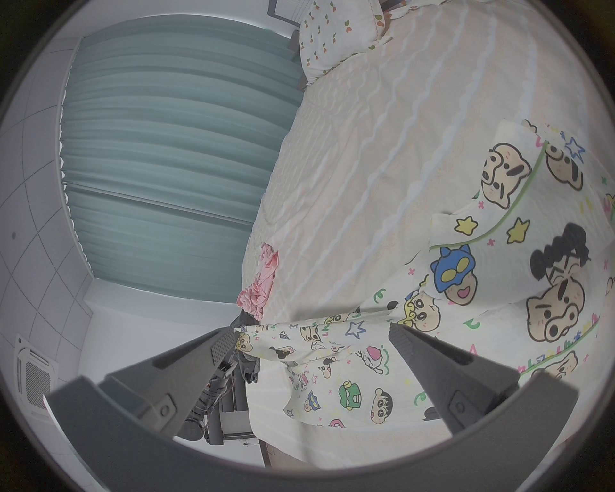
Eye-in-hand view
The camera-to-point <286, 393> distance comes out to 381 millimeters.
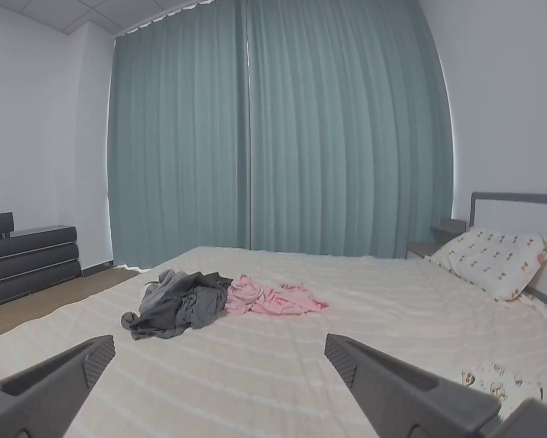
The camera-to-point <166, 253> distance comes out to 2019 millimeters.
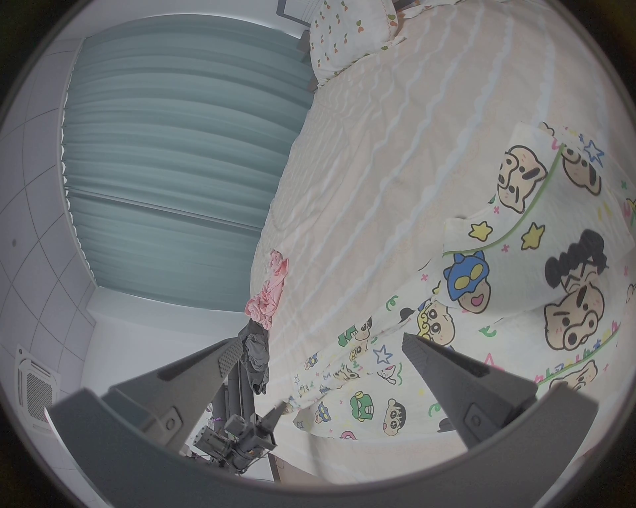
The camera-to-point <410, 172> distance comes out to 210 millimeters.
